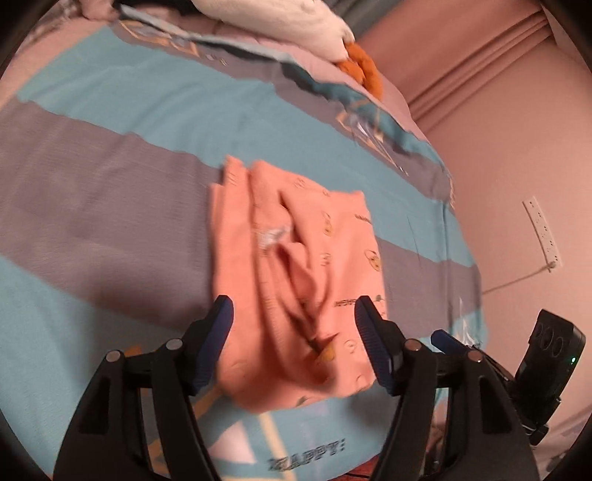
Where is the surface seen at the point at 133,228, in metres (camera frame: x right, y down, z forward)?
(-0.130, -0.012, 0.148)

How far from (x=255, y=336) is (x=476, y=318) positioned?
0.705 meters

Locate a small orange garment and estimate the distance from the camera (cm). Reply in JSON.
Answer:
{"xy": [296, 266], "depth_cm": 18.2}

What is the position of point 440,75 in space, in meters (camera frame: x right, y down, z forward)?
(0.958, -1.110, 0.964)

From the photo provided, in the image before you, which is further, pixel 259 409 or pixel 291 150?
pixel 291 150

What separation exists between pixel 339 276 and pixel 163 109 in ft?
0.918

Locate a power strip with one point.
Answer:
(542, 232)

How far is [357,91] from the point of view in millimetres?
491

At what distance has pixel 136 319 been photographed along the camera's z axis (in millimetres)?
124

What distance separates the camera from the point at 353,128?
51.6 centimetres

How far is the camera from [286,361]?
142 millimetres

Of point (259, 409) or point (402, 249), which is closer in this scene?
point (259, 409)

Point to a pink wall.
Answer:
(518, 147)

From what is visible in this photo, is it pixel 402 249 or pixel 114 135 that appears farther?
pixel 402 249

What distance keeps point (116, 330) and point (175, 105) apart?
262mm

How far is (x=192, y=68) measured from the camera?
277 millimetres

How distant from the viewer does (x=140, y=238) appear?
14.9 cm

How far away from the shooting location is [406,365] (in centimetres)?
6.7

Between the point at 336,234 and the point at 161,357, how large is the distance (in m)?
0.195

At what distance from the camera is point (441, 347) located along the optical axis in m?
0.175
